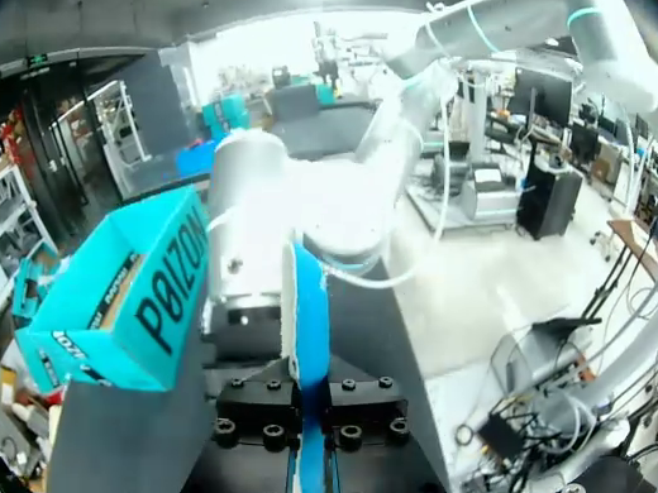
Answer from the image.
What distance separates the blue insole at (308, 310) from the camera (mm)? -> 96 mm from the camera.
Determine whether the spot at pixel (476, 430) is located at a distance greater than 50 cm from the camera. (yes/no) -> Yes
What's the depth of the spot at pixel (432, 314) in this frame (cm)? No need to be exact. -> 124 cm.
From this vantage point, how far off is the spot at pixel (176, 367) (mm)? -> I'd say 348 mm.
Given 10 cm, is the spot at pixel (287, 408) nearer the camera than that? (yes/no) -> Yes
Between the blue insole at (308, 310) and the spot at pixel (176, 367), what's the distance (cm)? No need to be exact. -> The distance is about 39 cm.
